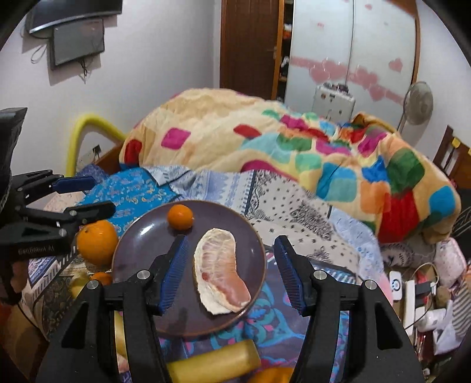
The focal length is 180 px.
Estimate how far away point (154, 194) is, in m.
0.32
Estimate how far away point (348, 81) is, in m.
1.26
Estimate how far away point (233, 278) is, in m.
0.18
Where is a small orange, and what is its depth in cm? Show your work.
Position in the image: (180, 218)
Opposite edges: (167, 217), (193, 217)
Size in the image = 193 - 167 = 26 px
True size ~ 3.7 cm
Distance = focal length * true size / size in the image = 180 * 3.7 / 26 = 25.6 cm
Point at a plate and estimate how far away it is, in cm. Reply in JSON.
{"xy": [149, 237], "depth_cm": 23.9}
